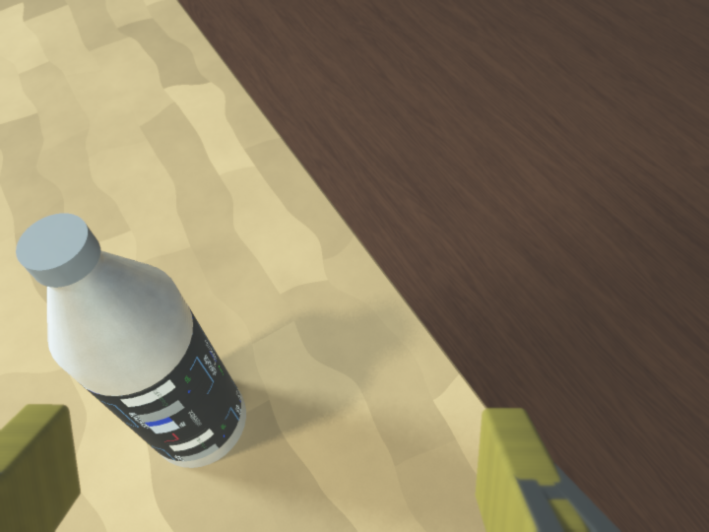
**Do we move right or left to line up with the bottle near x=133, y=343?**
left

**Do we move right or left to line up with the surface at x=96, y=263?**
left

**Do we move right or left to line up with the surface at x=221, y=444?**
left

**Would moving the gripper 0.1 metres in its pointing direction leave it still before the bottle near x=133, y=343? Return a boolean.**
true

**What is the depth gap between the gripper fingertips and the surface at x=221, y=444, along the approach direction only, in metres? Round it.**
0.24 metres

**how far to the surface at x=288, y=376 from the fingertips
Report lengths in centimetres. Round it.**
32 centimetres

